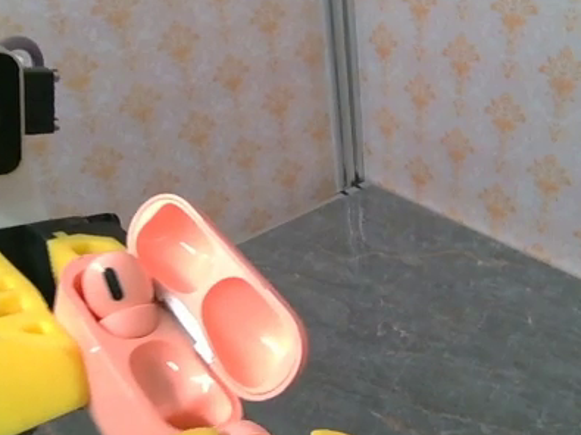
Measured in real life, the narrower of the hollow lid and the coral earbud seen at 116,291 is the coral earbud.
Carrying the hollow lid to the coral earbud means a horizontal move to the left in the frame.
Taking the coral-pink charging case seen at 225,347 as reference, the coral earbud appears on the left side in the photo.
